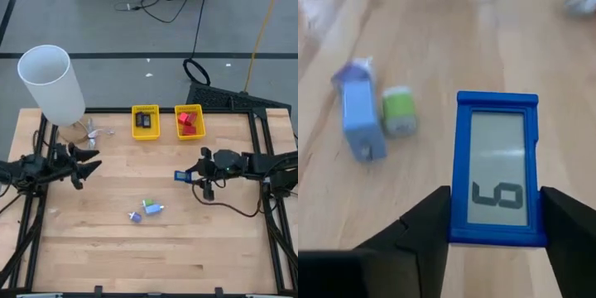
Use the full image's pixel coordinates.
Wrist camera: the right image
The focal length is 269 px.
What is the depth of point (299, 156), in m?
0.247
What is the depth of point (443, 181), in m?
0.238
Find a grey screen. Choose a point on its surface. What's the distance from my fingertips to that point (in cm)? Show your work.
Where the fingertips would meet: at (493, 195), depth: about 10.9 cm
Grey screen: at (497, 165), depth: about 10.4 cm
Ahead = object depth - fingertip depth = 10.4 - 10.9 = -0.5 cm
Right of the fingertips: about 0.1 cm
Down from the fingertips: about -1.2 cm
Distance = sqrt(ahead^2 + right^2 + down^2) = sqrt((-0.5)^2 + 0.1^2 + (-1.2)^2) = 1.3 cm
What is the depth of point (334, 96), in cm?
29.6
